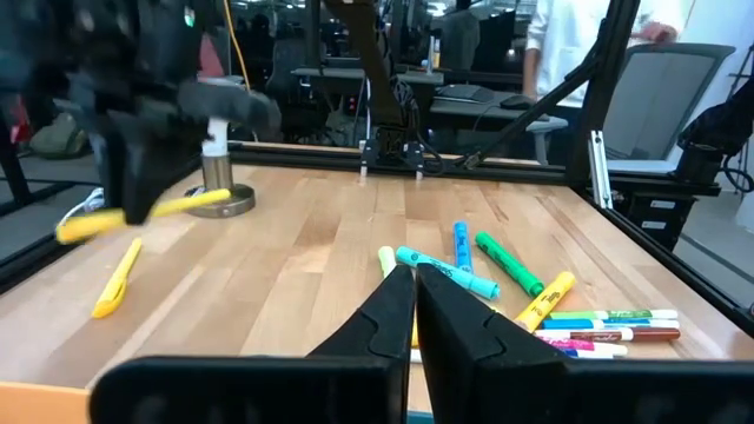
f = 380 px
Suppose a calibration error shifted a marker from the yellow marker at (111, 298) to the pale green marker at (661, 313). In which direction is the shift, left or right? right
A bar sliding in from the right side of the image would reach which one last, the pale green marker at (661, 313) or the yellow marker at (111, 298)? the yellow marker
